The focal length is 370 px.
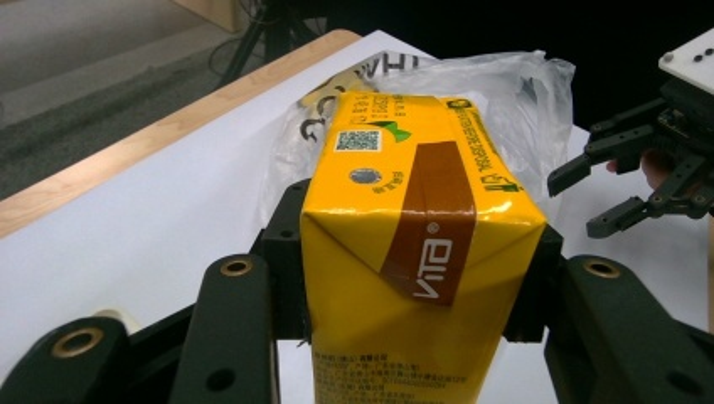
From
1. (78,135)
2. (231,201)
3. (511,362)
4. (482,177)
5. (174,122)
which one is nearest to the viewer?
(482,177)

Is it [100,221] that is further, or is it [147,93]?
[147,93]

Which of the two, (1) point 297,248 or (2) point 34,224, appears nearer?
(1) point 297,248

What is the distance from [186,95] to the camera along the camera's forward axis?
142.9cm

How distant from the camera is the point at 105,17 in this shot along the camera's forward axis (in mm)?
1555

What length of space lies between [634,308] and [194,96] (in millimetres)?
1589

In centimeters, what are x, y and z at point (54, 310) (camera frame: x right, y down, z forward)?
(-20.6, 7.4, 24.7)

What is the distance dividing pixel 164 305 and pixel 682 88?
40.5 cm

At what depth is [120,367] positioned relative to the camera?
5.7 centimetres

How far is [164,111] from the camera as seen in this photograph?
135.2 cm

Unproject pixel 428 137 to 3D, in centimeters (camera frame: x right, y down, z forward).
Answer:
(1.8, -1.6, 9.0)

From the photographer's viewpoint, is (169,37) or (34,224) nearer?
(34,224)

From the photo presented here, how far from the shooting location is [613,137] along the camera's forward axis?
0.994ft

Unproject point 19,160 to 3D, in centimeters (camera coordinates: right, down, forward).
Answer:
(-103.3, -12.7, 111.0)

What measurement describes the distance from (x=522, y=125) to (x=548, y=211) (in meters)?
0.100

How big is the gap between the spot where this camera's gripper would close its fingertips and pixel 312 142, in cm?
17.5

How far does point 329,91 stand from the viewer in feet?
1.021

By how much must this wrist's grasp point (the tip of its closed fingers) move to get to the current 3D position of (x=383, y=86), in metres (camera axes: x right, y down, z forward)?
(0.019, -0.129, 0.289)

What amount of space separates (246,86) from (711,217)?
0.577 m

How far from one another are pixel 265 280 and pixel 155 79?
5.480 feet

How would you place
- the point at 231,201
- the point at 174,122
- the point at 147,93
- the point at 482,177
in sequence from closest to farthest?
the point at 482,177 → the point at 231,201 → the point at 174,122 → the point at 147,93

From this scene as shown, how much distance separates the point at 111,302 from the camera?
25.7 cm

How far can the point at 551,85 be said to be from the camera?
365mm

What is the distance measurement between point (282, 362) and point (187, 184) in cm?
18.1

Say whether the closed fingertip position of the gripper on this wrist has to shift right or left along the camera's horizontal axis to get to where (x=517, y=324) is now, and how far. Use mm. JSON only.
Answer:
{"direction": "right", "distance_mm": 27}

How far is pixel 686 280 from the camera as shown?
0.358 meters

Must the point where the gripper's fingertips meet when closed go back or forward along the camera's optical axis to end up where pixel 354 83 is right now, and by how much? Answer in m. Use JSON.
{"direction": "forward", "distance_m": 0.226}
